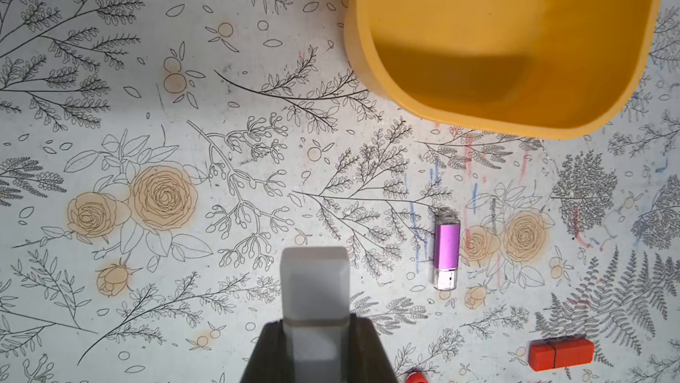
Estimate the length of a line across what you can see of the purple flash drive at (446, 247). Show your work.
Real size ~ 5.0 cm
Edge pixels: (444, 289), (448, 216)
Size in the image = sqrt((448 - 444)**2 + (289 - 216)**2) = 73 px
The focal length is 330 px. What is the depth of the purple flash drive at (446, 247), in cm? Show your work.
Depth = focal length * real size / size in the image = 330 * 5.0 / 73 = 22.6 cm
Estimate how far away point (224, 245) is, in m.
0.21
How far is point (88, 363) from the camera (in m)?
0.20
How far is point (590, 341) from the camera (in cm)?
26.9
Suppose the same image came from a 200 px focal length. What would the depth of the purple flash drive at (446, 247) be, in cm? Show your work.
Depth = focal length * real size / size in the image = 200 * 5.0 / 73 = 13.7 cm
